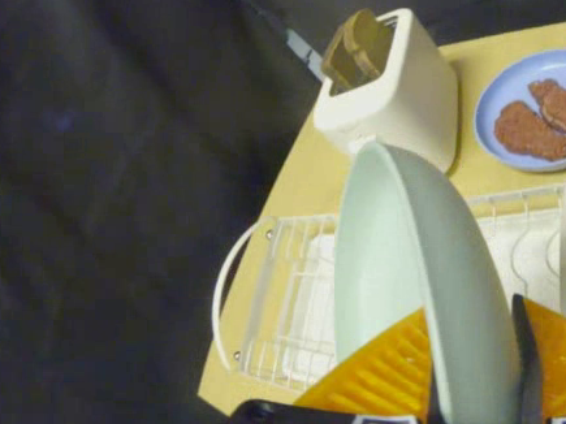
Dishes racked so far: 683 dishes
I want to know how far the spot at pixel (527, 121) is from the camera. (Unit: inches)

Approximately 17.1 inches

Measure how far the white toaster seen at (389, 89) and the spot at pixel (364, 401) are from each other. (Unit: inches)

Approximately 16.1 inches

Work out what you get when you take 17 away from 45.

Taking 17 away from 45 gives 28.

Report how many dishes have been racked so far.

683 dishes

Quick check: how far is the spot at pixel (178, 18) from the spot at pixel (401, 128)? (Unit: inches)

Approximately 22.8 inches

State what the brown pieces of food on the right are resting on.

A blue plate

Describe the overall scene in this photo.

A gripper with orange, ridged fingers holds a pale green dish above a white wire rack on a yellowish tabletop. Behind it are a white toaster with bread in its slots and a blue plate with brown pieces of food. Dark fabric fills the left side of the view.

I want to know how far the spot at pixel (159, 5) is from the spot at pixel (527, 121). (Unit: inches)

Approximately 28.5 inches

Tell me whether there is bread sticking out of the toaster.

Yes, there is bread sticking out of the toaster.

